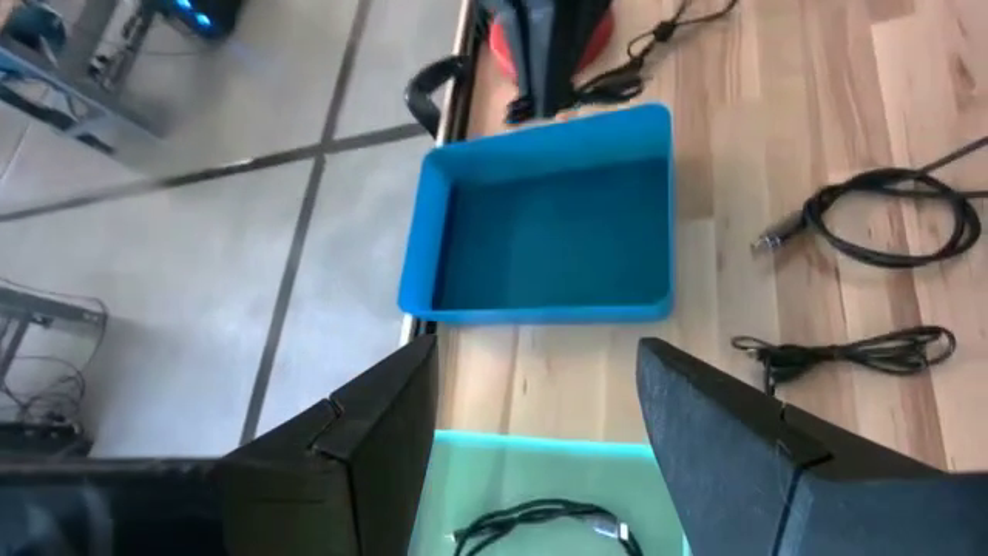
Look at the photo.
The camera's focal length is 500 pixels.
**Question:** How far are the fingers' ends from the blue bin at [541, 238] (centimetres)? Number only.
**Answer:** 41.1

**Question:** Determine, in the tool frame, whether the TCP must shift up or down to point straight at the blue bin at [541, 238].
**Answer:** down

